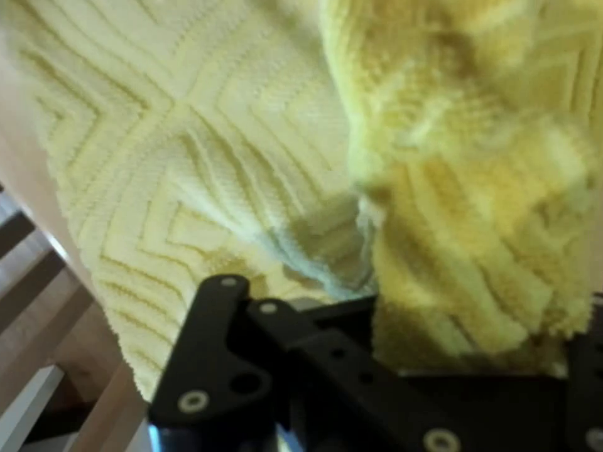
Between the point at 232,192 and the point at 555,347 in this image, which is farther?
the point at 232,192

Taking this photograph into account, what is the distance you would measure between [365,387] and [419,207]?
41mm

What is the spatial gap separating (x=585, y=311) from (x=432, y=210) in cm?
4.1

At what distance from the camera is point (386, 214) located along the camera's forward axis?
4.16 inches

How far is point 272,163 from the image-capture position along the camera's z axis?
0.163 m

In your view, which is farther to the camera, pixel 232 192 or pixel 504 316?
pixel 232 192

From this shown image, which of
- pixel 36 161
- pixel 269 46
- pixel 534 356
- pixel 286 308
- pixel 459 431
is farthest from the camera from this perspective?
pixel 36 161

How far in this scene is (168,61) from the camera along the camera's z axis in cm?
16.5

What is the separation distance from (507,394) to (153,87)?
149 mm

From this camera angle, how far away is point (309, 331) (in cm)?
10.6

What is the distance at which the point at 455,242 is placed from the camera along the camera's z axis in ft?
0.320

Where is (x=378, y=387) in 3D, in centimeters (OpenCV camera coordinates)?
(1.4, 3.0, 8.3)

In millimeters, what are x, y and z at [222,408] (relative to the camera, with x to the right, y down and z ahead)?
(-14, 34, 86)

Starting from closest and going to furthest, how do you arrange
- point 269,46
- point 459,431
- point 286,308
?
1. point 459,431
2. point 286,308
3. point 269,46

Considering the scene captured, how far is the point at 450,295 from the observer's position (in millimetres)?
100

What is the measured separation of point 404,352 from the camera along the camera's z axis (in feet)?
0.304

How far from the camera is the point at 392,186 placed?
10.4 cm

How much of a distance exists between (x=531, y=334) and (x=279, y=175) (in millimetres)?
97

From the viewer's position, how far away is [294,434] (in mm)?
104

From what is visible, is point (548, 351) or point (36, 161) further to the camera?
point (36, 161)

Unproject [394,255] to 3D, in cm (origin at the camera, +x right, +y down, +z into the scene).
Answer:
(2.2, 0.7, 10.6)

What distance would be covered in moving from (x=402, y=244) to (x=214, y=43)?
0.102 meters
